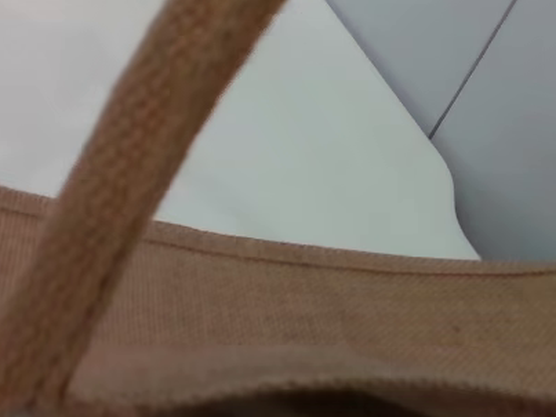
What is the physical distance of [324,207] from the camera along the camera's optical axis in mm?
431

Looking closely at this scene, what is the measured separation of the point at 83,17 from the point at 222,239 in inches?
7.00

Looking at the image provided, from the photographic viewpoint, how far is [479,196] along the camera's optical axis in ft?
1.629

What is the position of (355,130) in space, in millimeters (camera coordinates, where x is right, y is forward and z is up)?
(46, 495, 46)

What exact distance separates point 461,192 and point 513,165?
44 millimetres

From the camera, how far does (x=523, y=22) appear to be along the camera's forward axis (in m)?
0.458

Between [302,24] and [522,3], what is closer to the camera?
[522,3]

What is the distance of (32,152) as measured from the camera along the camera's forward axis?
384 millimetres

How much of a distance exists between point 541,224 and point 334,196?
116 mm

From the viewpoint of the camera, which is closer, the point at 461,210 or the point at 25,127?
the point at 25,127

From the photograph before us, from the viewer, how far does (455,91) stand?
0.506m

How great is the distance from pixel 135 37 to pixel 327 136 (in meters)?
0.123

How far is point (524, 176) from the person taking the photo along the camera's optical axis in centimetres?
46.6

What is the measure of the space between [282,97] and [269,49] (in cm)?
5.0

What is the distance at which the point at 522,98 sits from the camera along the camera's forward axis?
0.463 metres

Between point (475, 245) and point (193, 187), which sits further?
point (475, 245)

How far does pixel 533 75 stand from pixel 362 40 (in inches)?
6.03

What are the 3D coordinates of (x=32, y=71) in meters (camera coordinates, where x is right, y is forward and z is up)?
(-0.125, 0.427, 0.070)

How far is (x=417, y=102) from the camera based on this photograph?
0.536 metres

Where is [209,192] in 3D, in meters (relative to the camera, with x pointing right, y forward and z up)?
(-0.034, 0.406, 0.008)

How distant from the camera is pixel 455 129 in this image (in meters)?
0.508
